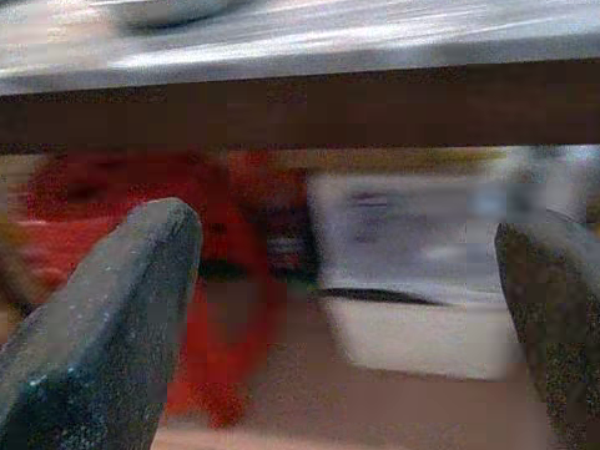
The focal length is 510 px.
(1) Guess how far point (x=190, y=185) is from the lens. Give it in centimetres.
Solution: 76 cm
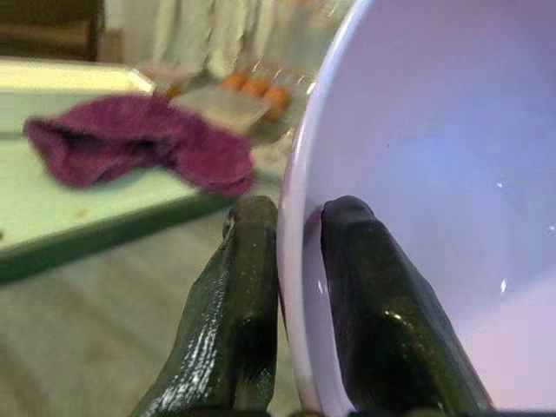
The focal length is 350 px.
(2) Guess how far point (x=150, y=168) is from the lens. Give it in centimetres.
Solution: 37 cm
